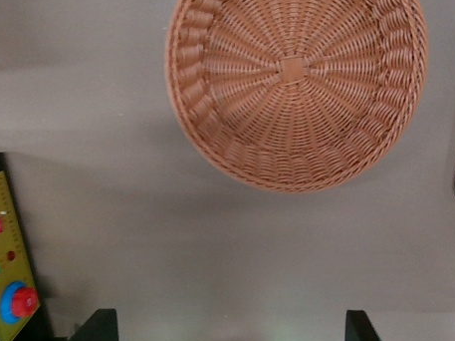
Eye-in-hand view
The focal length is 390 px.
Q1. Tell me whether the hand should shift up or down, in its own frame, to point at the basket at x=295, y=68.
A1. Go up.

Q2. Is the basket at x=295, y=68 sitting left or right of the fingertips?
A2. Right.

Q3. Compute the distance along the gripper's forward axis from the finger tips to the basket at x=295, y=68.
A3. Still 339 mm.

